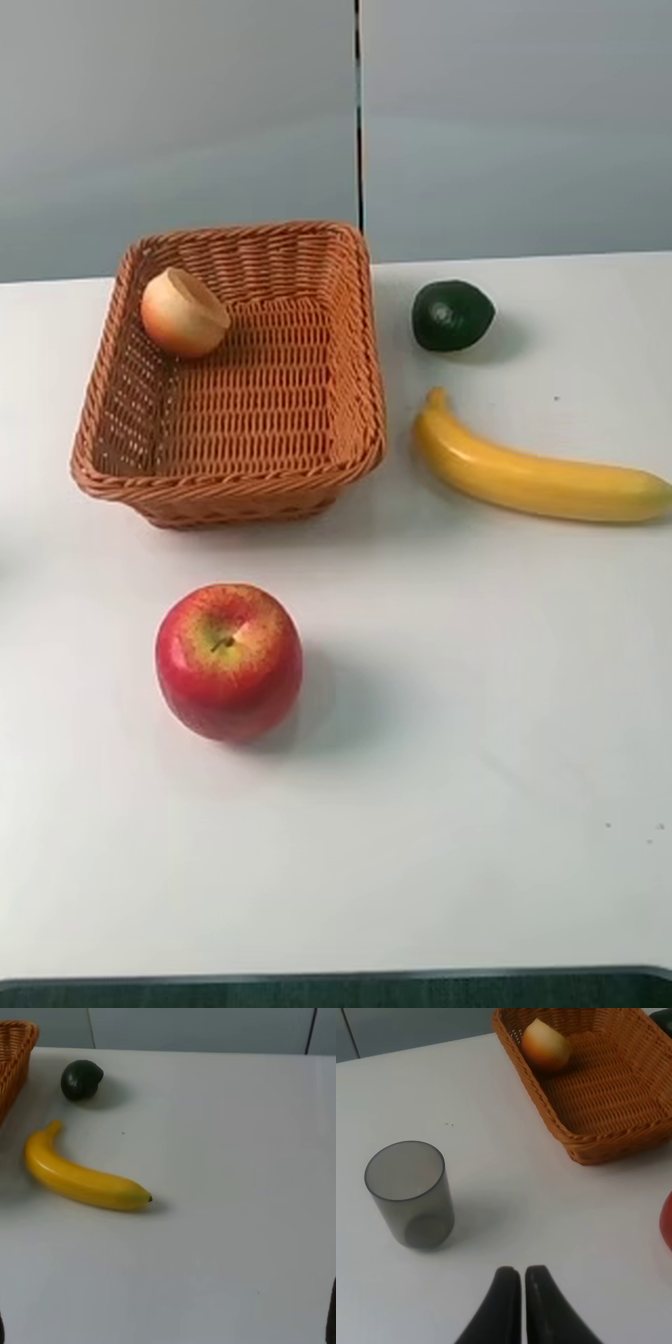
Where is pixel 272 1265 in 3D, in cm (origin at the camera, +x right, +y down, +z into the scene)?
(10.9, 9.4, 38.1)

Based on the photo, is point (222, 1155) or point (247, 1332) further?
point (222, 1155)

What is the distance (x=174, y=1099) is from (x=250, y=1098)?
115 millimetres

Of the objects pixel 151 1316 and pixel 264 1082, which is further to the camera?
pixel 264 1082

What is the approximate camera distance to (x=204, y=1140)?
1.619 ft

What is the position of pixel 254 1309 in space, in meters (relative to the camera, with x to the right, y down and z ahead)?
(0.084, 0.130, 0.355)

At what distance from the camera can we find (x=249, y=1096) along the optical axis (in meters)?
0.536

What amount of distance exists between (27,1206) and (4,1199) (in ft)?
0.108

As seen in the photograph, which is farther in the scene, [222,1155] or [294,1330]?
[222,1155]

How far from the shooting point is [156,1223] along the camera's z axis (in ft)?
1.394

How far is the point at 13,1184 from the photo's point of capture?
1.517ft

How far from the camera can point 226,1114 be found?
51.7 centimetres

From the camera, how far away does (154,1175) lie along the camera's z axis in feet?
1.532

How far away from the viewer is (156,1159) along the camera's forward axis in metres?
0.481

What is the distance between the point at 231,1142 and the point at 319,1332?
0.810 ft

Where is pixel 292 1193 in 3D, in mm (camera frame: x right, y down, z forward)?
(150, 20, 432)

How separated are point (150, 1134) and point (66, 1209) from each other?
0.522 feet

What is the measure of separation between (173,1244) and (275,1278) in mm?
113

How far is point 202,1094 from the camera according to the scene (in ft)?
1.784

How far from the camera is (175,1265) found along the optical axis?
1.284ft

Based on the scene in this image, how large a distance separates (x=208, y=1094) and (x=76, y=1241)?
11.66 inches
